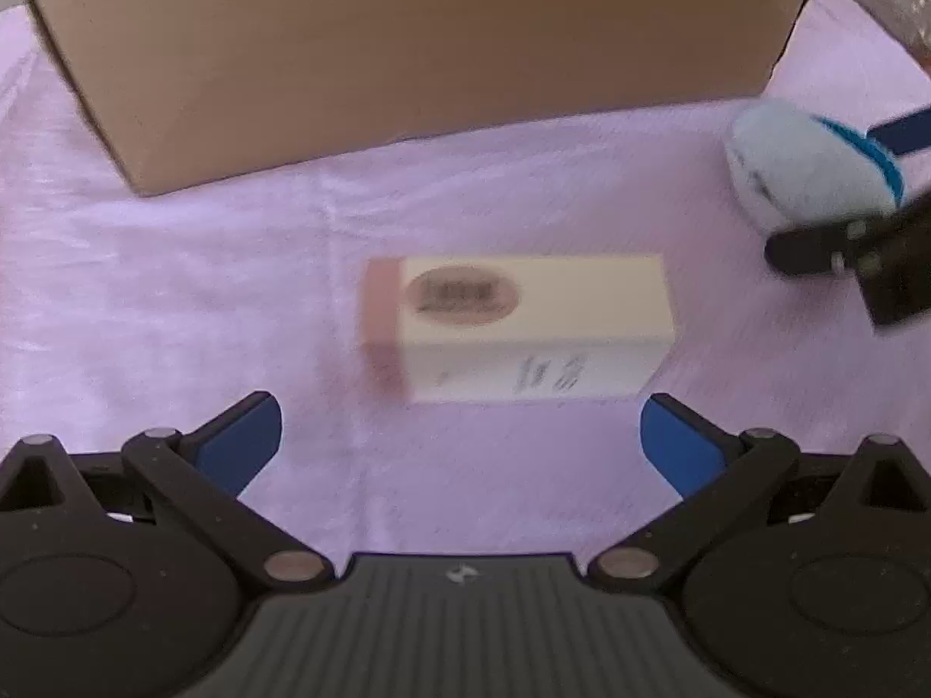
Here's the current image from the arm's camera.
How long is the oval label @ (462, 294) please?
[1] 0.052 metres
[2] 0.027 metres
2
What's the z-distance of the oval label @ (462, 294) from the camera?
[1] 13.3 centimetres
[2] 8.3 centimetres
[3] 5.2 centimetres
1
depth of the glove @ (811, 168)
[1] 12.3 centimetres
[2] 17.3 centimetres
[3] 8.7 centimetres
2
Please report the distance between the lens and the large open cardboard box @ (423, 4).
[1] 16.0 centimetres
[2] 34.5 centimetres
1
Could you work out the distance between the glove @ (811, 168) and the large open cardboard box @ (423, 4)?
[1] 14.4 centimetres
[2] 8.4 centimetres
1
